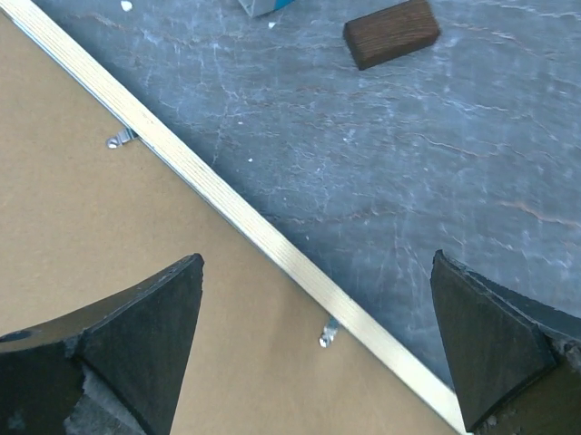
range to pixel (93,33): 10.6 inches
range to pixel (239,381): 9.2 inches
lens-to-pixel (297,101) distance: 10.4 inches
camera-to-pixel (118,25) distance: 10.6 inches
depth at pixel (202,62): 10.5 inches
pixel (487,76) camera distance: 10.5 inches
